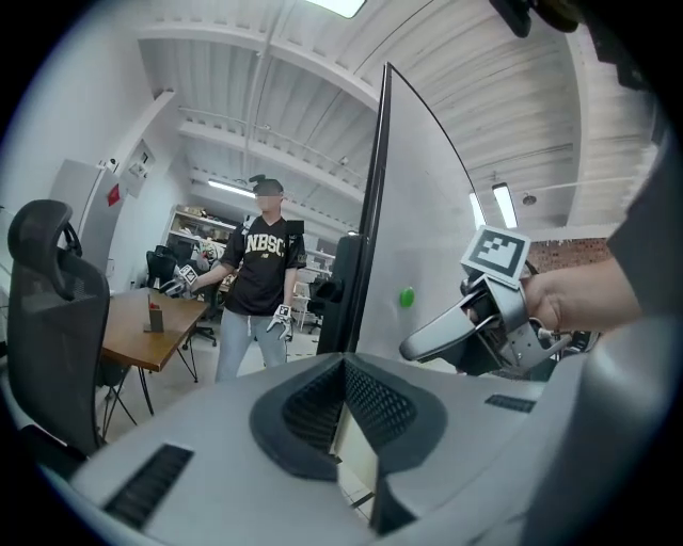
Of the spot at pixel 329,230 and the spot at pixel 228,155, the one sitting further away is the spot at pixel 329,230.
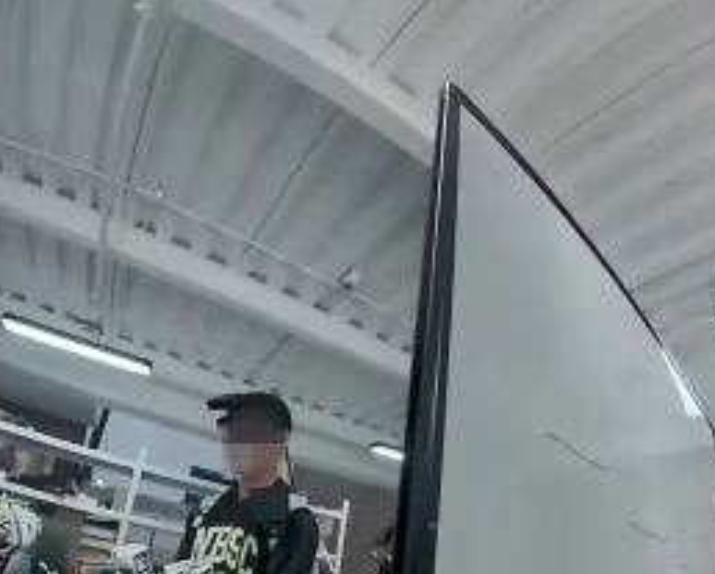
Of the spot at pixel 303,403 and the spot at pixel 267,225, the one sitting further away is the spot at pixel 303,403.
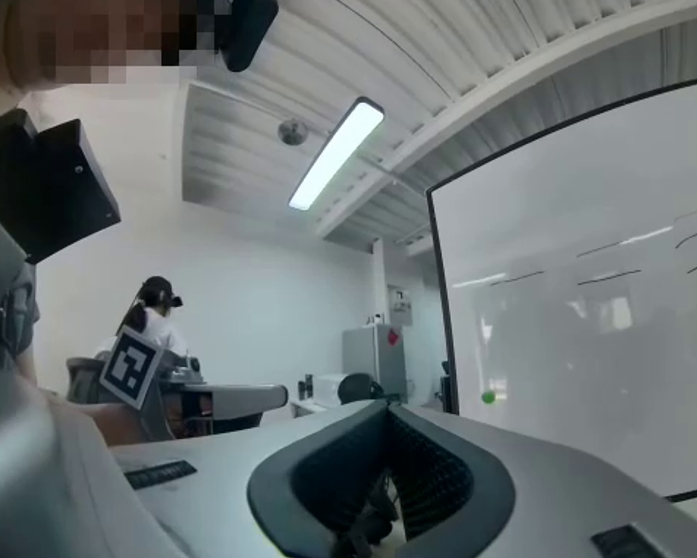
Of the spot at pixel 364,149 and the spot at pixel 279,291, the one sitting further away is the spot at pixel 279,291.
